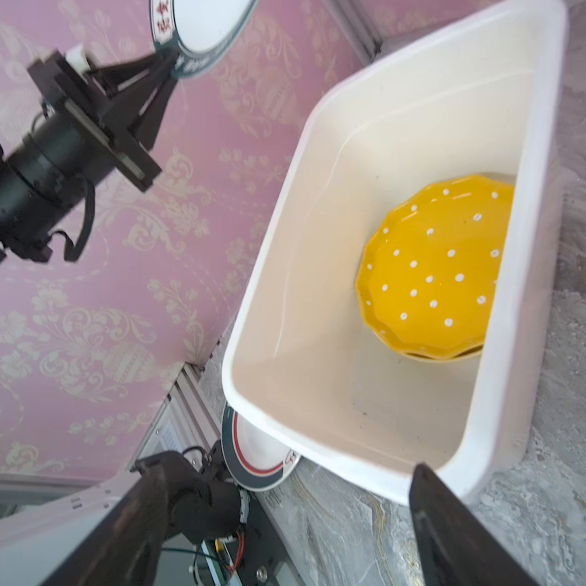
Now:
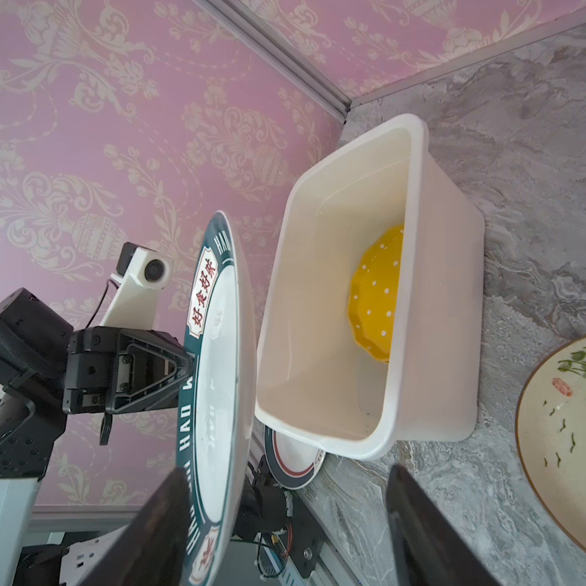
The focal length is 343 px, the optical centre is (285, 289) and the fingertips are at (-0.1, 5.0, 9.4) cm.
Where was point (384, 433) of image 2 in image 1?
[475, 461]
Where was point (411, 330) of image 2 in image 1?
[521, 316]
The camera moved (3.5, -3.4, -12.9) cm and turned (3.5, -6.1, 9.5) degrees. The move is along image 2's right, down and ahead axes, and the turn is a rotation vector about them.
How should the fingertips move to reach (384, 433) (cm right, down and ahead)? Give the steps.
In image 1: (475, 461)
Lens distortion: small
Without the rotation = (475, 461) rotated by (-3.5, 6.1, -9.5) degrees = (564, 461)
Shift in x = 564 - 384 = 180 px
Pixels from centre = 564 - 285 = 279 px
Depth = (focal length · move right - pixels from centre · move ahead) / shift = (343 · 3.5 - 279 · (-12.9)) / 180 = (1200.5 - (-3599.1)) / 180 = 4799.6 / 180 = 26.7 cm
Right of the camera ≈ 7.6 cm
Down from the camera ≈ 10.5 cm
Offset = (right, down, depth) - fingertips = (7.6, 10.5, 26.7) - (-0.1, 5.0, 9.4) = (7.7, 5.5, 17.3) cm
Between the fingers? no
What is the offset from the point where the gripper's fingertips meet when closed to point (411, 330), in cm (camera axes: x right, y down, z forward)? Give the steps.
In image 1: (521, 316)
Lens distortion: small
Without the rotation = (521, 316) rotated by (-3.5, 6.1, -9.5) degrees = (583, 294)
Shift in x = 583 - 411 = 172 px
Pixels from centre = 583 - 285 = 298 px
Depth = (focal length · move right - pixels from centre · move ahead) / shift = (343 · 3.5 - 298 · (-12.9)) / 172 = (1200.5 - (-3844.2)) / 172 = 5044.7 / 172 = 29.3 cm
Right of the camera ≈ 10.7 cm
Down from the camera ≈ 3.3 cm
Offset = (right, down, depth) - fingertips = (10.7, 3.3, 29.3) - (-0.1, 5.0, 9.4) = (10.8, -1.7, 19.9) cm
Between the fingers? no
